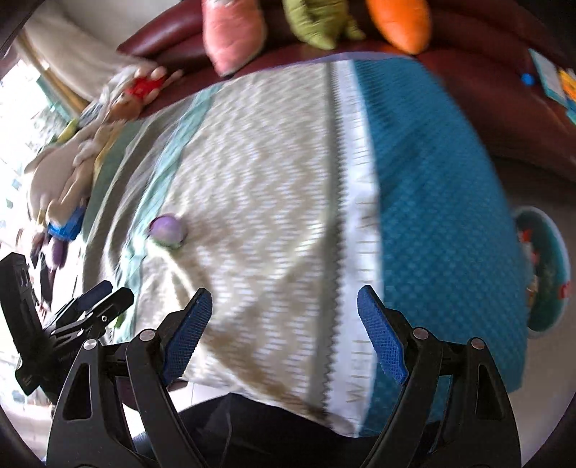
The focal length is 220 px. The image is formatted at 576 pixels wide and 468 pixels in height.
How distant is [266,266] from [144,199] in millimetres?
309

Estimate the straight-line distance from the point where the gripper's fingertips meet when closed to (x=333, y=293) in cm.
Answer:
10.1

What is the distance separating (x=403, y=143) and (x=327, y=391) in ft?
1.029

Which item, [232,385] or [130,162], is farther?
[130,162]

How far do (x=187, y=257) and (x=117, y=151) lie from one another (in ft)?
1.757

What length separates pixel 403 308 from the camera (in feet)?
0.609

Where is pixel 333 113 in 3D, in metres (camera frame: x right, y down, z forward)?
(0.080, -0.194, 0.320)

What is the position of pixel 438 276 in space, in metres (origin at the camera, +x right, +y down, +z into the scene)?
(0.158, 0.045, 0.185)

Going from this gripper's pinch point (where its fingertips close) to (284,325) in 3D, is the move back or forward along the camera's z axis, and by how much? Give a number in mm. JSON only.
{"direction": "forward", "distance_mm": 85}

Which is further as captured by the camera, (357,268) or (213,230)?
(213,230)

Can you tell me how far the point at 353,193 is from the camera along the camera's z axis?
251 mm

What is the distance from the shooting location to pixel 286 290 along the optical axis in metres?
0.227

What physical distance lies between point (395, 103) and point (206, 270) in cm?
38.9

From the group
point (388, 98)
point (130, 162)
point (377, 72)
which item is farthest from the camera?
point (130, 162)

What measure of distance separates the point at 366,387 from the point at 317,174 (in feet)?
0.837

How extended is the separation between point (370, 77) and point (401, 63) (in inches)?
4.85

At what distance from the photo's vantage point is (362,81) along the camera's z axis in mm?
338

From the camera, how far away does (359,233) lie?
0.230 metres

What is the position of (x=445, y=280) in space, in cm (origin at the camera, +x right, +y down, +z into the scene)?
(16.6, 5.0, 18.1)

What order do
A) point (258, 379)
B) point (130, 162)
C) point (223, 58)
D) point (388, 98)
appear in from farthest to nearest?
point (223, 58), point (130, 162), point (388, 98), point (258, 379)

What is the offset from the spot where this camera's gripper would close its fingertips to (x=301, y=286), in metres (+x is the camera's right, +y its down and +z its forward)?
(0.016, 0.020, 0.096)

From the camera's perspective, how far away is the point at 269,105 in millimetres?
377

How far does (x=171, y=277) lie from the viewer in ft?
0.903

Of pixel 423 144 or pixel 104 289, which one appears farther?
pixel 423 144

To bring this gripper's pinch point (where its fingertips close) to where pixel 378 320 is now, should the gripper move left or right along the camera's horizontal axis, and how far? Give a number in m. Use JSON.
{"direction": "right", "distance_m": 0.040}

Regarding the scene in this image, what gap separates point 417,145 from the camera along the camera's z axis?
250mm

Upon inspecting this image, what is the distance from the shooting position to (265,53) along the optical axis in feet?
2.176
